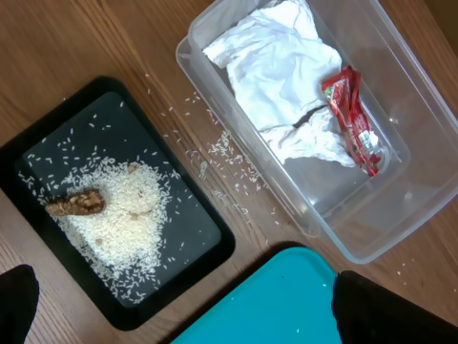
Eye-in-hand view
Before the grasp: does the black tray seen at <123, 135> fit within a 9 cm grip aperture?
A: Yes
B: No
B
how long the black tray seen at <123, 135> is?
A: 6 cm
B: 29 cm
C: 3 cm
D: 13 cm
B
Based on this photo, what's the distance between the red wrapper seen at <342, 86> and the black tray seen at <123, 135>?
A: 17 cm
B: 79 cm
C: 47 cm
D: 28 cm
D
